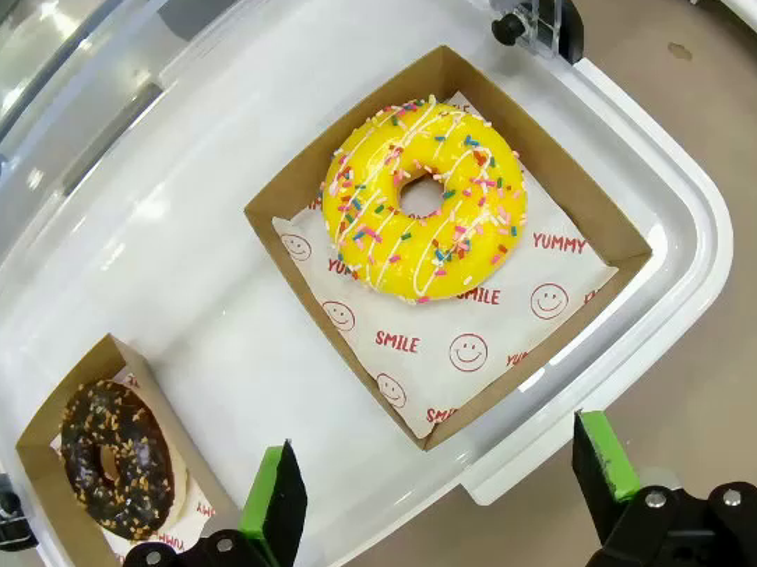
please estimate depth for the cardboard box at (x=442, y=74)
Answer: The cardboard box at (x=442, y=74) sits about 9.4 in away.
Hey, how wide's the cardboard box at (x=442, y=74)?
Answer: I'd estimate 5.3 in.
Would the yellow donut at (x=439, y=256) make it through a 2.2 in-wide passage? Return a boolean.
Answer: False
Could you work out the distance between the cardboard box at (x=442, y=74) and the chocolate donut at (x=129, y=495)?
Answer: Around 10.7 in.
